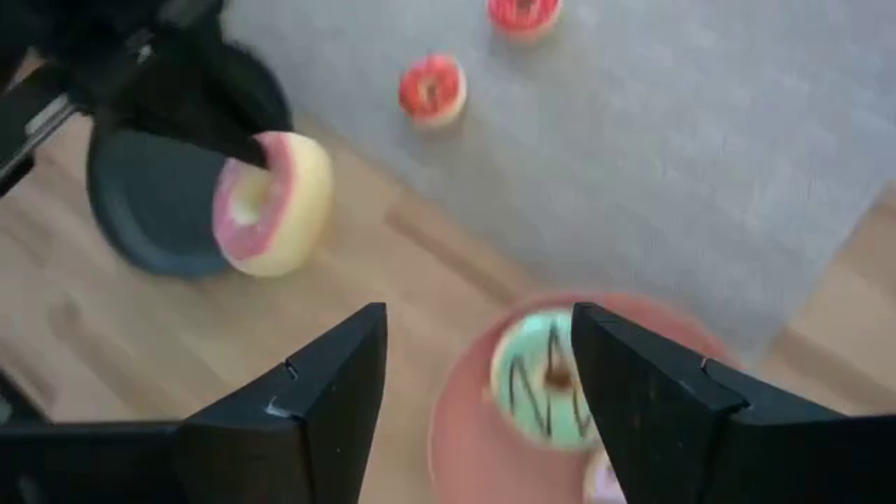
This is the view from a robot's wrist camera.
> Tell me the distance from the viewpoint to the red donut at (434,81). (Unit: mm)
About 317 millimeters.
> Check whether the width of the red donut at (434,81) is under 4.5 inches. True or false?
True.
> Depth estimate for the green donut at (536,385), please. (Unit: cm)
About 26.4 centimeters.
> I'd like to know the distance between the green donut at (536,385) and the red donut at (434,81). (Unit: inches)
About 8.3 inches.
